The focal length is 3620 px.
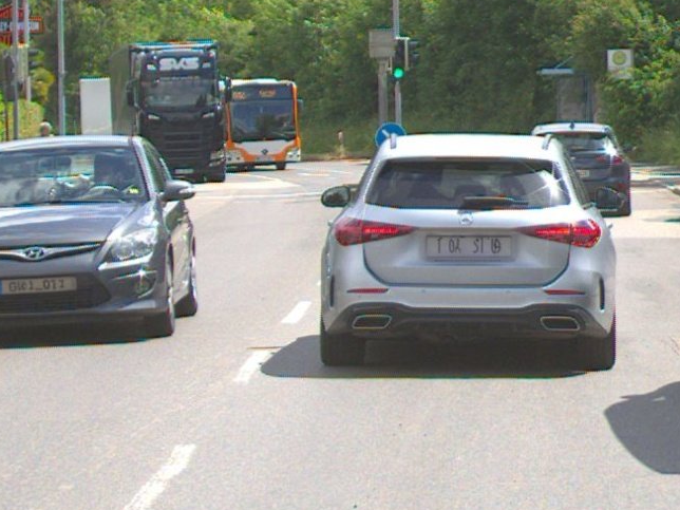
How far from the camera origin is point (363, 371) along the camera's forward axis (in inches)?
854

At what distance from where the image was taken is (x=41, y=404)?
19.4m

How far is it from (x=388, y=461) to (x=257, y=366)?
19.7 ft

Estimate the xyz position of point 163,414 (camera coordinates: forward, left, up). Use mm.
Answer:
(18396, 893, -799)

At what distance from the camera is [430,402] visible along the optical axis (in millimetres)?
19276

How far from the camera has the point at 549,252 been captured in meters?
20.9

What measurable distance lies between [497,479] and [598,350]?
583 centimetres

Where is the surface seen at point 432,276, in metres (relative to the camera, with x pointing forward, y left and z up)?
(20.88, -0.54, -0.12)

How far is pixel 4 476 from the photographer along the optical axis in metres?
15.4

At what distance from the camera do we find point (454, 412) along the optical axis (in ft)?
60.8

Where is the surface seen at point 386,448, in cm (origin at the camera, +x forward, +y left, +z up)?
(1656, -21, -88)

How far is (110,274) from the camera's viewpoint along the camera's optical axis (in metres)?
25.2

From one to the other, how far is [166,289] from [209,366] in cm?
378

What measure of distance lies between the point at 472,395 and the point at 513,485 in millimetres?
4917

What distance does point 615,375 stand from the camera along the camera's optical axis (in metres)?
21.3

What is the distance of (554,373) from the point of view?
2162cm

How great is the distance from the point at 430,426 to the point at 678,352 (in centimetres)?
611
